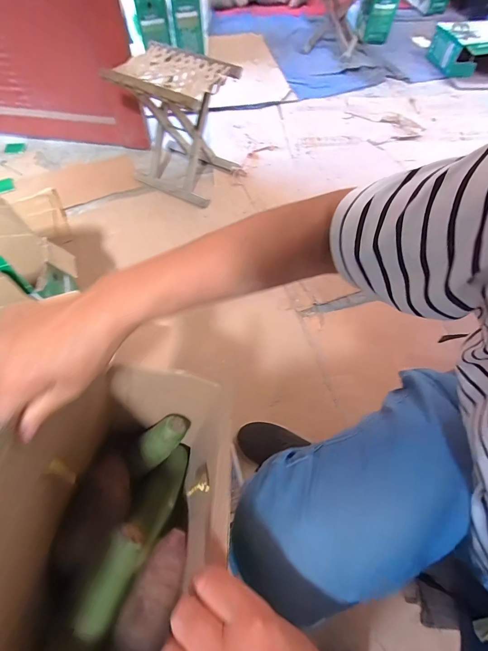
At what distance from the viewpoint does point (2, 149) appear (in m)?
1.164

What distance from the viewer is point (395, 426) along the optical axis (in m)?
0.342

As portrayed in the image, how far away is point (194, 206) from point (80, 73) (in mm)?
559

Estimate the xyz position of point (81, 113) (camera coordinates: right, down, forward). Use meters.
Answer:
(-0.586, -0.762, 1.117)

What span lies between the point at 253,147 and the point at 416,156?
0.643 m

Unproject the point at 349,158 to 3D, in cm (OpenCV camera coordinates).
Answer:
(41.1, -65.3, 121.1)

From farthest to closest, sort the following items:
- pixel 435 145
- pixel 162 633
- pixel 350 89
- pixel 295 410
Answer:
pixel 350 89 > pixel 435 145 > pixel 295 410 > pixel 162 633

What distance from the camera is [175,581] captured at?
14.72 inches

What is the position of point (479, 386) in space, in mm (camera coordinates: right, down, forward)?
(200, 52, 265)

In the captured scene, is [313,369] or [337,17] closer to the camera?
[313,369]

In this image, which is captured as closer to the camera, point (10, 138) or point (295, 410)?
point (295, 410)

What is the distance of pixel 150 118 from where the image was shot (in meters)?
1.155

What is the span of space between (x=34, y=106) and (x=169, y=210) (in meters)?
0.644

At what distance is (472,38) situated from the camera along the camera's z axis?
5.036ft

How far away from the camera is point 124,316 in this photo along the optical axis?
239mm

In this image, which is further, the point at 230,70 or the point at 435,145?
the point at 435,145

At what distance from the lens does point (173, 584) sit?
371 millimetres

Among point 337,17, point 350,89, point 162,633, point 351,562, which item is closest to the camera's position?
point 351,562

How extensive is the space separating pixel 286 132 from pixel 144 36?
84.3 cm

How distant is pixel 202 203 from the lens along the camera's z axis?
40.60 inches

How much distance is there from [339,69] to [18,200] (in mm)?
1566

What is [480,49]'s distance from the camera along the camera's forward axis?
4.836ft

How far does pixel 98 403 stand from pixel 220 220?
758 mm
